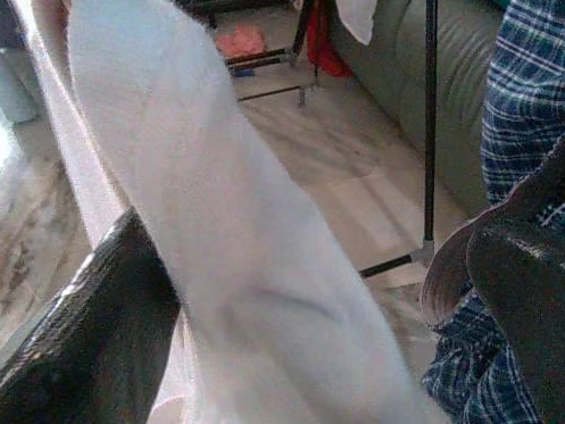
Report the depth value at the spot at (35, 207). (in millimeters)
around 1031 mm
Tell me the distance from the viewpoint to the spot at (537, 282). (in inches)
around 3.1 in
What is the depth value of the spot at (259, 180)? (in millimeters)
around 73 mm
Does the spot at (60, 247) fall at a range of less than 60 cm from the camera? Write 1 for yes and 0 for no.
0
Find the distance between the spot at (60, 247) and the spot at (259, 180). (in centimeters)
around 99.7 cm
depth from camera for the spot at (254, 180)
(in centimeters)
around 7.2 cm
